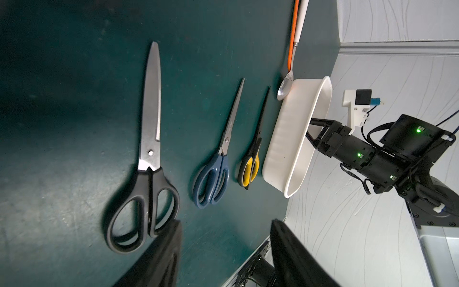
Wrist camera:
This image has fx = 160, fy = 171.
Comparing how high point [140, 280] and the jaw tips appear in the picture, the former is lower.
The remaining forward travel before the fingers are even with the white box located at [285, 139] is 220 millimeters.
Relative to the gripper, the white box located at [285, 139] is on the right.
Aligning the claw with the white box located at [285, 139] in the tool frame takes 114 millimeters right and 55 millimeters down.
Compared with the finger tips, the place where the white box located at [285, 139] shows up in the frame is higher.
